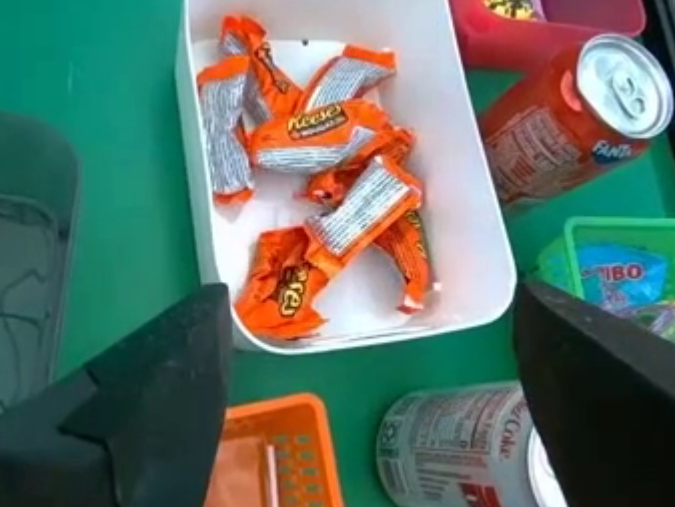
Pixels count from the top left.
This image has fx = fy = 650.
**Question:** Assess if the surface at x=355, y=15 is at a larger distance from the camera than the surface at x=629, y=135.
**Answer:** yes

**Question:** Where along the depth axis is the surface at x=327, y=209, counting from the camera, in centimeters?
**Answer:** 35.4 centimetres from the camera.

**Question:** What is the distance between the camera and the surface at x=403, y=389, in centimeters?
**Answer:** 36.0 centimetres from the camera.

